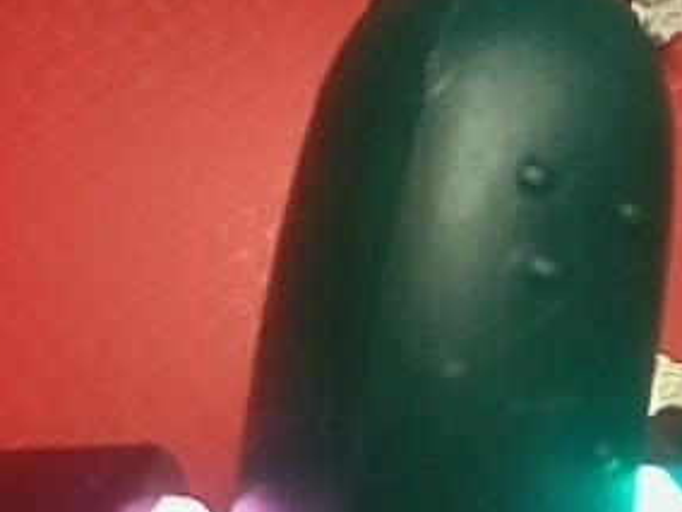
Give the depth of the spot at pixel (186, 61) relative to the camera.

approx. 0.215 metres

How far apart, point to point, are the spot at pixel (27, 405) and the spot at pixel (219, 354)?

approx. 0.048 metres

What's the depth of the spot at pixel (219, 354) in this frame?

approx. 0.202 metres

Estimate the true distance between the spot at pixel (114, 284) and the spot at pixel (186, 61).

approx. 0.063 metres

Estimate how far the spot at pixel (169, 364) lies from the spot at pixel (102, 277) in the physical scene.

approx. 0.028 metres

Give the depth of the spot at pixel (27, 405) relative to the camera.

approx. 0.197 metres

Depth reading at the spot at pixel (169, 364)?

approx. 0.201 metres

